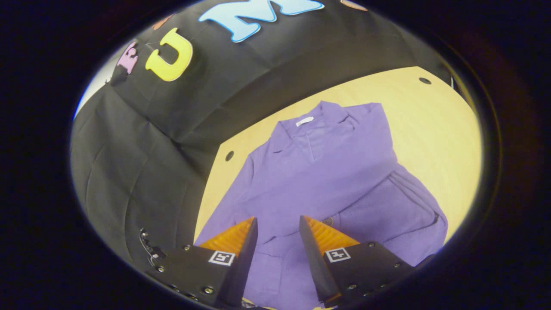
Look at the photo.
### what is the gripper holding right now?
it doesn't seem to be holding anything, its jaws are open over the purple garment.

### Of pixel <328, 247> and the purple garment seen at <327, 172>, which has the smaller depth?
Looking at pixel <328, 247> and the purple garment seen at <327, 172>, what sits nearer the lens is pixel <328, 247>.

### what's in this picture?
a purple long-sleeved garment is laid out on a pale wooden table in front of a gripper, with black cloth and some colorful letters behind it.

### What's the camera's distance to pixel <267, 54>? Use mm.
The camera depth at pixel <267, 54> is 330 millimeters.

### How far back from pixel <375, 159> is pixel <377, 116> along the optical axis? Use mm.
Subtracting the depth of pixel <375, 159> from that of pixel <377, 116> gives 42 millimeters.

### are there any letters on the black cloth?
yes, there are some big colorful letters on it.

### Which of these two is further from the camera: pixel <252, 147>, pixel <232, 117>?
Depth comparison of pixel <252, 147> and pixel <232, 117>: the farther is pixel <232, 117>.

